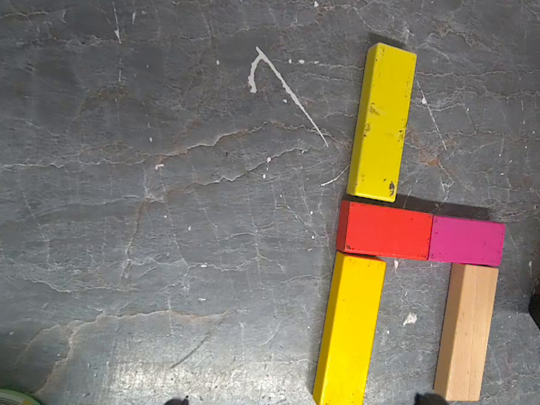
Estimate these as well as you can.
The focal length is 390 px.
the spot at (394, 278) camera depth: 259 mm.
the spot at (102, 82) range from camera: 217 mm.
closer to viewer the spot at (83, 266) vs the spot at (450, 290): The spot at (83, 266).
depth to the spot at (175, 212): 227 mm.
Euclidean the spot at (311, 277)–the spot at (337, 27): 147 mm.
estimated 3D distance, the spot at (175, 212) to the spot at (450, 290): 191 mm.
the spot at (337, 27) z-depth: 243 mm.
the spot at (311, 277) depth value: 247 mm.
